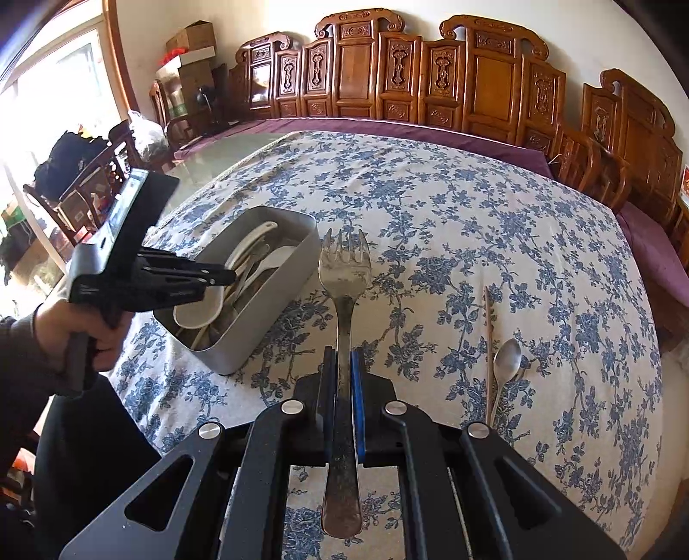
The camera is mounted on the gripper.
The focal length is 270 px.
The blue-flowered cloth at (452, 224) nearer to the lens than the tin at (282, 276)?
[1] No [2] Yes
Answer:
[1]
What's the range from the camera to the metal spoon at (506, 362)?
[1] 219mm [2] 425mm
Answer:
[1]
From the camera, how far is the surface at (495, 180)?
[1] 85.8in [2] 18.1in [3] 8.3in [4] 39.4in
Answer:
[2]
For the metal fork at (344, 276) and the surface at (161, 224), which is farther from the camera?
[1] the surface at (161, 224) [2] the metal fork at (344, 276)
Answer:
[1]
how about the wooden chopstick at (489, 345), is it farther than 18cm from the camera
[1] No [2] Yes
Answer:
[2]
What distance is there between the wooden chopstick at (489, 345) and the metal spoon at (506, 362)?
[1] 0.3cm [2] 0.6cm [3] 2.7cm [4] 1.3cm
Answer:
[3]
